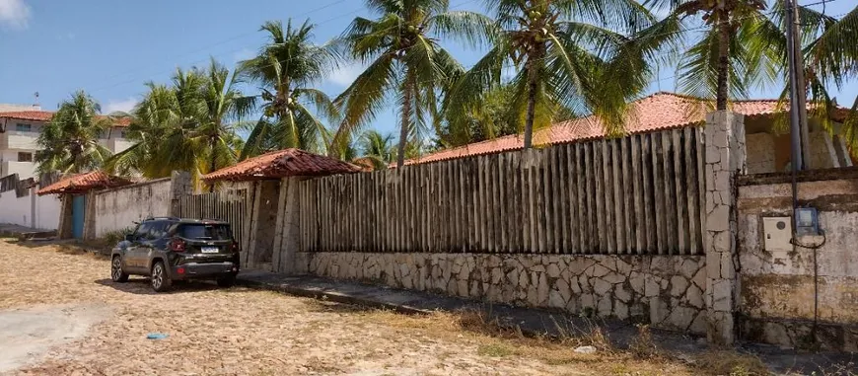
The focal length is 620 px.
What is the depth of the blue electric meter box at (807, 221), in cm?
716.8
